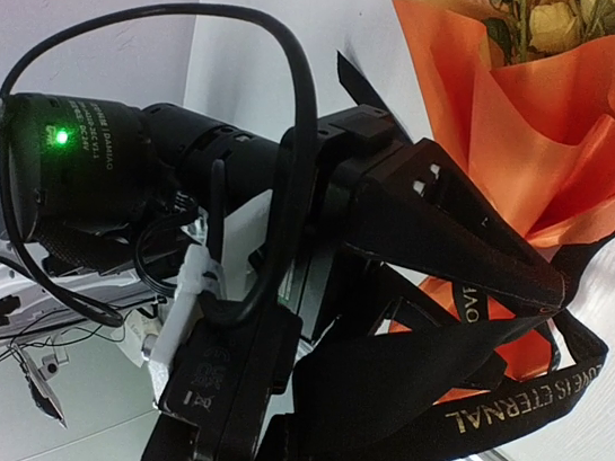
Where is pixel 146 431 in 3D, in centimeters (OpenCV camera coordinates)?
(-80.9, 101.5, 166.8)

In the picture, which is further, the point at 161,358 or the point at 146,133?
the point at 146,133

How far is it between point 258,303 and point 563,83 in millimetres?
182

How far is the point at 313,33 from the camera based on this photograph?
39.5cm

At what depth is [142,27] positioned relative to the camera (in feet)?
1.718

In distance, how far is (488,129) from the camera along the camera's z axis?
18.9cm

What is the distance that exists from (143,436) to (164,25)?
1.894 meters

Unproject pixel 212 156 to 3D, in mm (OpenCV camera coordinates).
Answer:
(-39, -31, 155)

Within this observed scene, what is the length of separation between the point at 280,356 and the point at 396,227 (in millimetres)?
49

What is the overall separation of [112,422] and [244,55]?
1.693m

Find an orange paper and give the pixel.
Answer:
(552, 132)

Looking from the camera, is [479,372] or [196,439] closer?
[196,439]

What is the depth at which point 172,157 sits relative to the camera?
15.6 centimetres

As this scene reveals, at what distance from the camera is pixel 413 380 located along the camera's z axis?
0.107 m

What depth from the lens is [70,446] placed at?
135.3cm

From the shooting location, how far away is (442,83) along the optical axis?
0.771 feet

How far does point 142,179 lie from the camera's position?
140 millimetres

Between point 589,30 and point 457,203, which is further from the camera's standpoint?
point 589,30
